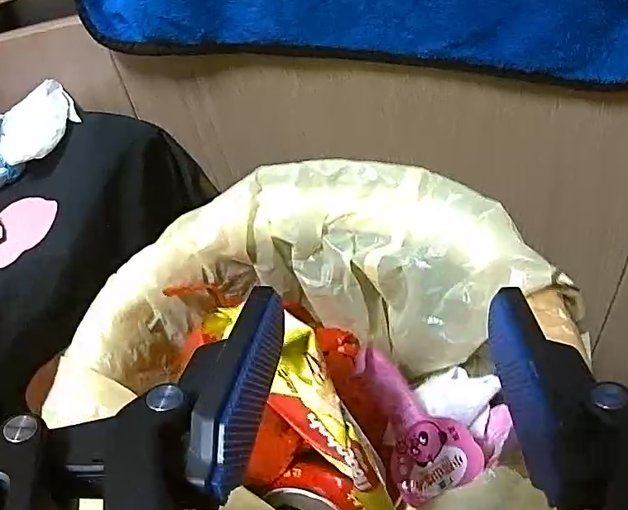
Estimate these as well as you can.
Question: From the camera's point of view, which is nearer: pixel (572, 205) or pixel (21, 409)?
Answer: Pixel (21, 409) is closer.

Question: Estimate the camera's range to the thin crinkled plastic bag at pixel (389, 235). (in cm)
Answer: The camera is 24.4 cm from the thin crinkled plastic bag at pixel (389, 235).

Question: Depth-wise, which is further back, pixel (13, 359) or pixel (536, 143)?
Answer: Pixel (536, 143), it's more distant.

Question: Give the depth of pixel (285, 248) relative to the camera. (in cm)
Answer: Around 26.6 cm.

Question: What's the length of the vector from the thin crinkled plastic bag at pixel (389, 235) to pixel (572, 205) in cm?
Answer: It comes to 14.8 cm.

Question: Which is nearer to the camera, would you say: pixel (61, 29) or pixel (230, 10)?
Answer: That's pixel (230, 10).

